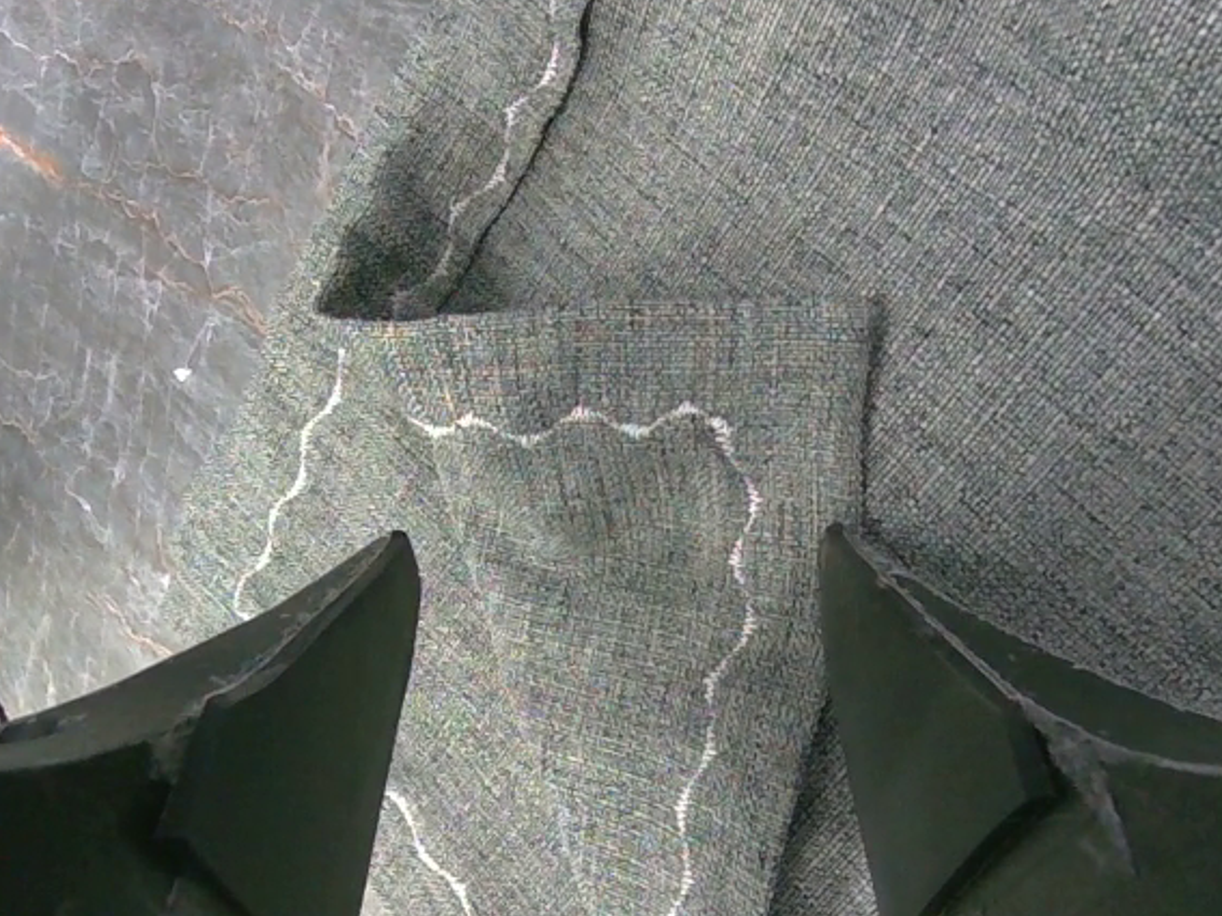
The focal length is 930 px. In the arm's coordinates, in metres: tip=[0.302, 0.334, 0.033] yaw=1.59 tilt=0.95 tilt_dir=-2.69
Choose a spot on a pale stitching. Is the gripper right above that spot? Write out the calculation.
Pale stitching: at (582, 414)
Spot straight below the gripper: (665, 540)
Error right in the image ≈ -0.011 m
Error up in the image ≈ 0.022 m
Image right, in the arm's axes = (cos(yaw), sin(yaw)) = (cos(1.59), sin(1.59)) = (-0.019, 1.000)
Image up, in the arm's axes = (-sin(yaw), cos(yaw)) = (-1.000, -0.019)
Move = error right · image right + error up · image up = -0.011 · (-0.019, 1.000) + 0.022 · (-1.000, -0.019) = (-0.022, -0.011) m
New position = tip + move = (0.302, 0.334) + (-0.022, -0.011) = (0.280, 0.323) m
Distance to move = √((-0.022)² + (-0.011)²) = 0.025 m
Lined up (within 0.02 m)? 0.025 ≥ 0.02, so no
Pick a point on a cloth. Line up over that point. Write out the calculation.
Cloth: at (1154, 149)
Spot straight below the gripper: (665, 540)
Error right in the image ≈ 0.073 m
Error up in the image ≈ 0.059 m
Image right, in the arm's axes = (cos(yaw), sin(yaw)) = (cos(1.59), sin(1.59)) = (-0.019, 1.000)
Image up, in the arm's axes = (-sin(yaw), cos(yaw)) = (-1.000, -0.019)
Move = error right · image right + error up · image up = 0.073 · (-0.019, 1.000) + 0.059 · (-1.000, -0.019) = (-0.060, 0.072) m
New position = tip + move = (0.302, 0.334) + (-0.060, 0.072) = (0.242, 0.406) m
Distance to move = √((-0.060)² + 0.072²) = 0.094 m
Lined up already (within 0.02 m)? 0.094 ≥ 0.02, so no
